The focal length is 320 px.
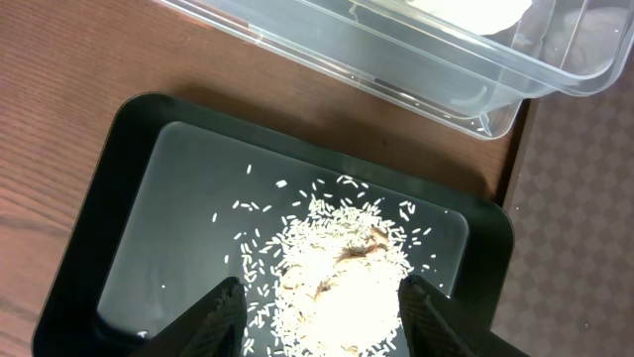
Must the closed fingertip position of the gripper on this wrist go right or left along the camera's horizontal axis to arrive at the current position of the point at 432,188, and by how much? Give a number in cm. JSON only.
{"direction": "right", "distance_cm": 7.9}

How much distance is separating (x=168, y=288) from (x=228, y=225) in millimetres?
63

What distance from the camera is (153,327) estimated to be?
233 mm

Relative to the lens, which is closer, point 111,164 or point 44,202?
point 111,164

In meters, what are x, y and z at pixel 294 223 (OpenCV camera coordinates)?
(-0.019, 0.033, 0.241)

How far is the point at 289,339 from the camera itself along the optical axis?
0.774 feet

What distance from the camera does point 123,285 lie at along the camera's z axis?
0.233 meters

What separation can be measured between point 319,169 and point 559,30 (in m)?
0.183

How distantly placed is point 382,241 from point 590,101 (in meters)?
0.205

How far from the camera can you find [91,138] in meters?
0.240

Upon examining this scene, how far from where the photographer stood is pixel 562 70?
0.495 ft

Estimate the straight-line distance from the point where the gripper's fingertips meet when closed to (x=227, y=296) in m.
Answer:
0.026

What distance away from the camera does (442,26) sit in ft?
0.486

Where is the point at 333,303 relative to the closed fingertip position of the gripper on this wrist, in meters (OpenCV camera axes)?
(0.011, 0.053, 0.129)

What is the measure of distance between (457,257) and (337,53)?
177 mm

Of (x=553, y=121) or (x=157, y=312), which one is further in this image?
(x=553, y=121)

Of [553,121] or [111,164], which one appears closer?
[111,164]

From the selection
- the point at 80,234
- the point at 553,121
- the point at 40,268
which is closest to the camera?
the point at 80,234

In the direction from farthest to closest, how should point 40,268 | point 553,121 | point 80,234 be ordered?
point 553,121
point 40,268
point 80,234

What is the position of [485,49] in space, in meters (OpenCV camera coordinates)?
(0.078, -0.061, 0.150)

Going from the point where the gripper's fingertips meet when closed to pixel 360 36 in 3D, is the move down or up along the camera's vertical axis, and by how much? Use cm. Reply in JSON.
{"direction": "up", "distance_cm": 11.8}

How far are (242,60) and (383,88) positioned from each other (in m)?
0.111

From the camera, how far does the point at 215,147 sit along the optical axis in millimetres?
241

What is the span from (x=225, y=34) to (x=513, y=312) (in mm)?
310

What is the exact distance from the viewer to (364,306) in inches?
9.05

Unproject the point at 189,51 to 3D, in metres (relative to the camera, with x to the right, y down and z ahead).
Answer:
(-0.100, -0.099, 0.247)

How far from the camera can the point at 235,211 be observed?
239mm
